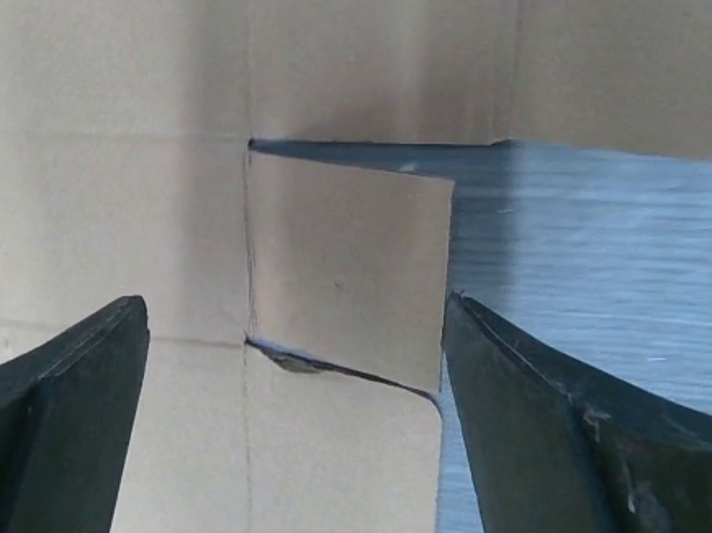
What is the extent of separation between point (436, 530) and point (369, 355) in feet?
0.205

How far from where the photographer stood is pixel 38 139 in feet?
0.572

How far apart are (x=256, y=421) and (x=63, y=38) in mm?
124

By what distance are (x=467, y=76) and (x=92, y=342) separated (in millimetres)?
104

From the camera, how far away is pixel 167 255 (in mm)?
182

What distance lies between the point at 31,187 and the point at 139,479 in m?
0.103

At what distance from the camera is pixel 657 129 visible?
0.506 feet

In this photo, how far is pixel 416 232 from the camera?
17.0 centimetres

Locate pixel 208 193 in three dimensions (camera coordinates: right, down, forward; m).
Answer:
(-0.041, -0.020, 0.174)

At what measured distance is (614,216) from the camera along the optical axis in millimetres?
163

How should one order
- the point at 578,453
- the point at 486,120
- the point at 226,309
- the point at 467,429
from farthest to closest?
the point at 226,309 > the point at 486,120 > the point at 467,429 > the point at 578,453

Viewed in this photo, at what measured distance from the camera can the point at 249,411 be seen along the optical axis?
7.77 inches

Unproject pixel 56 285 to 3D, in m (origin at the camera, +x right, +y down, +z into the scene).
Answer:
(-0.092, 0.006, 0.191)

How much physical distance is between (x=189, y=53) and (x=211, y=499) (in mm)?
142

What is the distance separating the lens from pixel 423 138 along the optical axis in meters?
0.161

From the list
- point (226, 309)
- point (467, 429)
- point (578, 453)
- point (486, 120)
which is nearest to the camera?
point (578, 453)

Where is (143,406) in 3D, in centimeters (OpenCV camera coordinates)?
(-6.8, 4.5, 20.2)

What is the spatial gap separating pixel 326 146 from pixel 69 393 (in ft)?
0.299

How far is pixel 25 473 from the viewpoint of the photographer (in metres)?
0.084

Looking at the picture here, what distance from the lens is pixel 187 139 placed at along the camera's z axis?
169 millimetres

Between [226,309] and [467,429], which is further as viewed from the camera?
[226,309]

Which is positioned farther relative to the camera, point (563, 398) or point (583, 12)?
point (583, 12)
